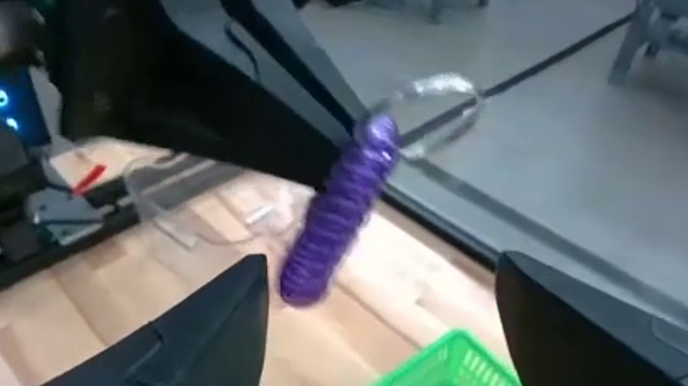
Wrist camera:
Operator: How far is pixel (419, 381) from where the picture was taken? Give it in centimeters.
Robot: around 44.8 centimeters
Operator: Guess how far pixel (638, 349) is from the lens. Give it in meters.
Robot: around 0.066 meters
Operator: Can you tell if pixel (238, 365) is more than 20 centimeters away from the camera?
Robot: no
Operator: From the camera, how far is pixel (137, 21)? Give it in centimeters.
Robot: around 12.0 centimeters
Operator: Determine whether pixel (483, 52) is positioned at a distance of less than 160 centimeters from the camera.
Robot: no
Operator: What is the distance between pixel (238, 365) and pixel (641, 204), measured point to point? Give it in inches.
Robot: around 94.4 inches
